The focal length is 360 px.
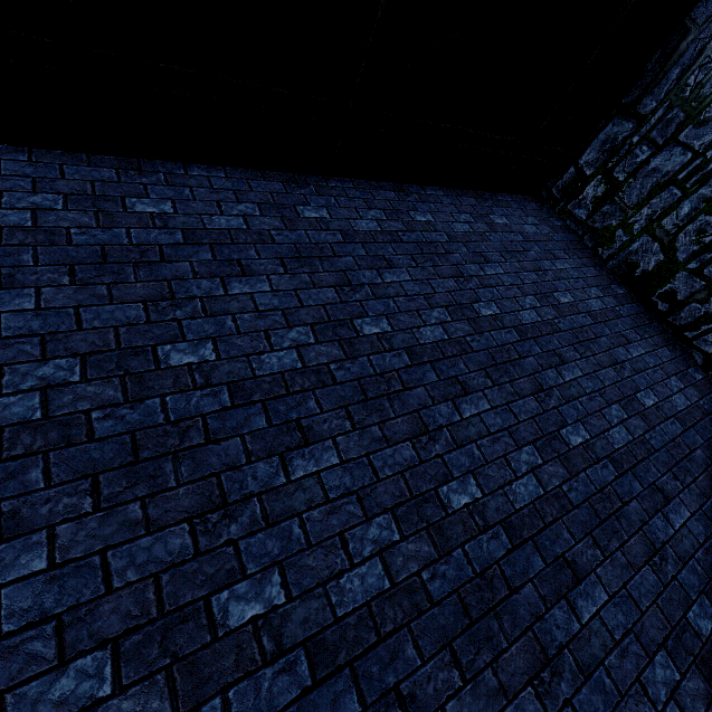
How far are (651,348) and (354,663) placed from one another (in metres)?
5.15

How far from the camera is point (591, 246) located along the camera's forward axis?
5.85 m

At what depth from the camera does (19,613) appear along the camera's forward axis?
1.49 m

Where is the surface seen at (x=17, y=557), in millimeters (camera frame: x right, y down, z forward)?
(-1503, 892, 1581)

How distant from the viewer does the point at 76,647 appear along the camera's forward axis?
4.91 feet

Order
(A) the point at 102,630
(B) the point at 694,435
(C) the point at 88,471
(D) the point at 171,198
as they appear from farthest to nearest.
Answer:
(B) the point at 694,435 > (D) the point at 171,198 > (C) the point at 88,471 > (A) the point at 102,630

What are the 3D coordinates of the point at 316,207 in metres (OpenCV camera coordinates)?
(-0.42, -1.59, 3.82)

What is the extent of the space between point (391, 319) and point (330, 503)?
5.64 ft

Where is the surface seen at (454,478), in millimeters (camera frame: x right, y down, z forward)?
(709, 889, 2586)

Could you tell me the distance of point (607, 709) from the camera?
6.89 feet

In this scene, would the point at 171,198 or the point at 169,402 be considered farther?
the point at 171,198

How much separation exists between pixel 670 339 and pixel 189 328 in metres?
6.17

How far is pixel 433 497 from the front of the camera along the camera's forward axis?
2445 mm

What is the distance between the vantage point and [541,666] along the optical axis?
2099 mm

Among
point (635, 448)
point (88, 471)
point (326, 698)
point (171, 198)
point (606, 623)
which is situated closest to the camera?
point (326, 698)

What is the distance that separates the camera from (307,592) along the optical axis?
1.89 meters

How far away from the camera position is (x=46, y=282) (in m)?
2.31

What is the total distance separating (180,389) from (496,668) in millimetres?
2456

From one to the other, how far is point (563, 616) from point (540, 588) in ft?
0.66

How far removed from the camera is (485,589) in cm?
223

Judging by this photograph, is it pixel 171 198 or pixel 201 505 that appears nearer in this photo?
pixel 201 505

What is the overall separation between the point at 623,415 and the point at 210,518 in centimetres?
398

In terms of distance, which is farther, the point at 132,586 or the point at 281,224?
the point at 281,224
